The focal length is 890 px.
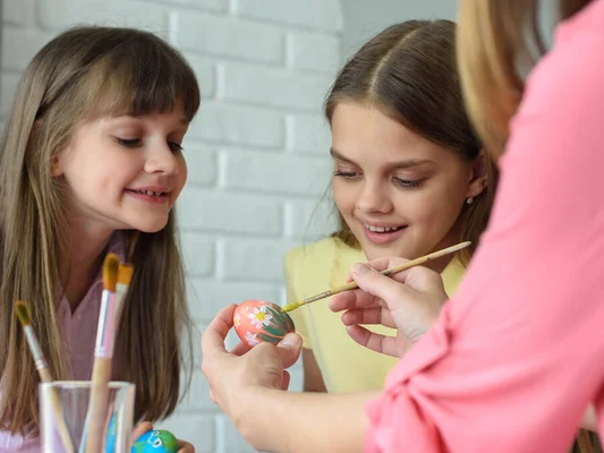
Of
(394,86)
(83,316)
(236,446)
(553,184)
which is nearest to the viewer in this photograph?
(553,184)

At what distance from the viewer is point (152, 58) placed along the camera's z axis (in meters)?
1.69

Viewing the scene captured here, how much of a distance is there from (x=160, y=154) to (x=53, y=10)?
0.66 metres

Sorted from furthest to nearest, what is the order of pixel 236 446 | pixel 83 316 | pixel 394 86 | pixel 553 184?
1. pixel 236 446
2. pixel 83 316
3. pixel 394 86
4. pixel 553 184

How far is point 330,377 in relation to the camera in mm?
1760

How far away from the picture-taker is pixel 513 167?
1.91ft

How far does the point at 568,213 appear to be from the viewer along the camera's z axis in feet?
1.86

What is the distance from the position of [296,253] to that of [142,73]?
51 centimetres

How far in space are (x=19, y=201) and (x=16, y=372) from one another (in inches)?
12.6

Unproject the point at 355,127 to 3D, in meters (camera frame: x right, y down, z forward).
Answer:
(0.09, -0.17, 1.49)

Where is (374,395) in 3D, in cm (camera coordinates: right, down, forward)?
(6, 14, 72)

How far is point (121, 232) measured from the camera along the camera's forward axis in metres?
1.81

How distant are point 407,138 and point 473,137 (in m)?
0.13

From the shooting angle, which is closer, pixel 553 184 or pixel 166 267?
pixel 553 184

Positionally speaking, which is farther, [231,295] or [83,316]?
[231,295]

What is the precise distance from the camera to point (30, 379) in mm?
1529

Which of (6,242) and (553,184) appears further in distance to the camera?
(6,242)

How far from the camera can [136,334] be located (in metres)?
1.74

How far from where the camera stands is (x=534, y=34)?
650 mm

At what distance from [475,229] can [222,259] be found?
859 millimetres

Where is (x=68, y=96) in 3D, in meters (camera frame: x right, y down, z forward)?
(-0.43, -0.24, 1.66)

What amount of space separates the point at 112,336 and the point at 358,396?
21cm

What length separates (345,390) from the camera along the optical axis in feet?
5.66
